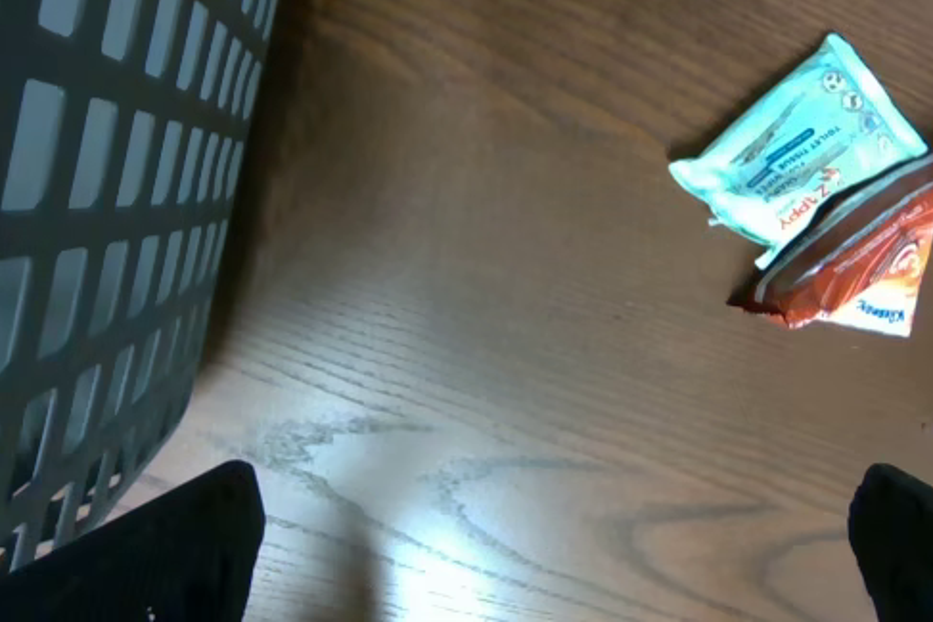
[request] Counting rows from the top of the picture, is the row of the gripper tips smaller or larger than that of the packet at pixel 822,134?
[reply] larger
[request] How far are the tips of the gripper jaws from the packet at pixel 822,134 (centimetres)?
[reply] around 30.6 centimetres
